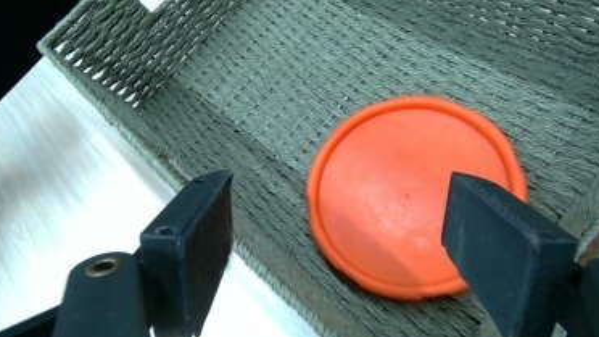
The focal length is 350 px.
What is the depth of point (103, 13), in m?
0.303
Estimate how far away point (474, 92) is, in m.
0.282
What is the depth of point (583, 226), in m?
0.184
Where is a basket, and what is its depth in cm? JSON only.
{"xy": [227, 74], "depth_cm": 36.7}
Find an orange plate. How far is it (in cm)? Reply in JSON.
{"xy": [414, 139], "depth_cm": 26.4}
